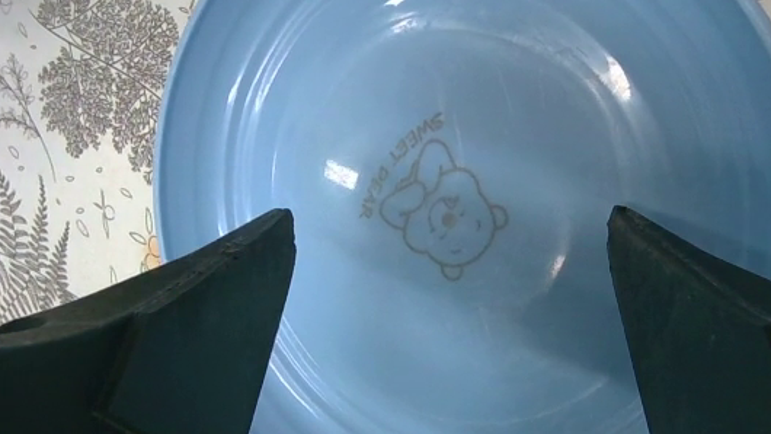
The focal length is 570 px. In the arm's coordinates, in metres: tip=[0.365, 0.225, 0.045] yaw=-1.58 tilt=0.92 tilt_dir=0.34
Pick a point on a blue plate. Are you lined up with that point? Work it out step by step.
Blue plate: pixel (473, 47)
Spot straight below the gripper: (487, 210)
Gap right in the image: about -0.005 m
Gap up in the image: about 0.049 m
Image right, in the arm's axes = (cos(yaw), sin(yaw)) = (cos(-1.58), sin(-1.58)) = (-0.009, -1.000)
Image up, in the arm's axes = (-sin(yaw), cos(yaw)) = (1.000, -0.009)
Move = gap right * image right + gap up * image up = -0.005 * (-0.009, -1.000) + 0.049 * (1.000, -0.009) = (0.049, 0.005) m
Goal = tip + move = (0.365, 0.225) + (0.049, 0.005) = (0.414, 0.230) m
Distance to move = sqrt(0.049^2 + 0.005^2) = 0.049 m
Lined up (within 0.02 m)? 0.049 >= 0.02, so no
